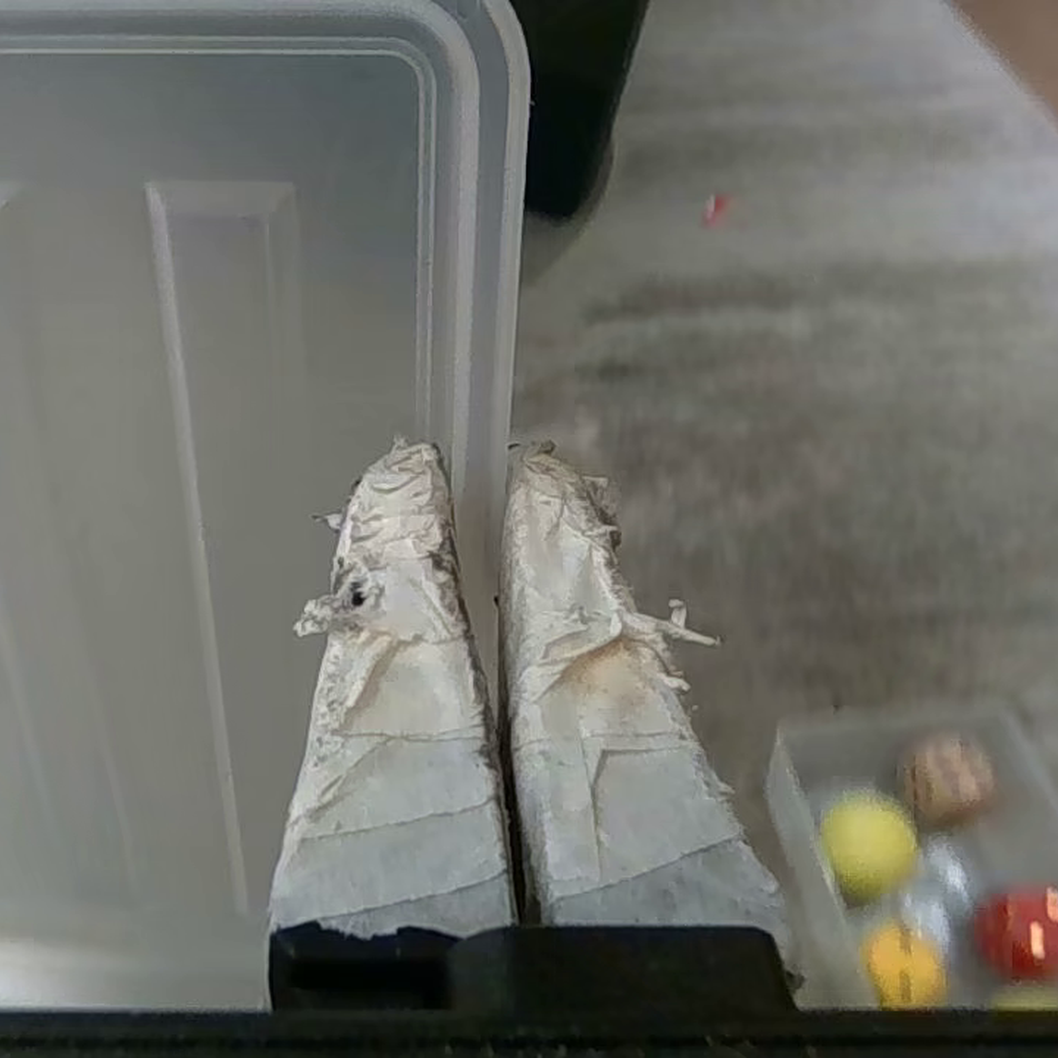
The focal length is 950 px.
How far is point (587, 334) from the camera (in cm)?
107.2
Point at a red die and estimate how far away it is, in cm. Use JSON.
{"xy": [1030, 930], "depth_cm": 62.1}
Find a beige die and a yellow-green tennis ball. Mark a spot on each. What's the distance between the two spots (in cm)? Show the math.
Beige die: at (945, 776), depth ~ 68.4 cm
Yellow-green tennis ball: at (866, 845), depth ~ 65.2 cm
Difference across the image ~ 8.4 cm
Depth difference = 68.4 - 65.2 = 3.2 cm
Total distance = sqrt(difference across the image**2 + depth difference**2) = sqrt(8.4**2 + 3.2**2) = 9.0 cm
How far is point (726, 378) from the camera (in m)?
1.018
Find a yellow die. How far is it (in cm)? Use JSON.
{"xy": [901, 961], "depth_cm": 60.8}
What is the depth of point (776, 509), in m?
0.907
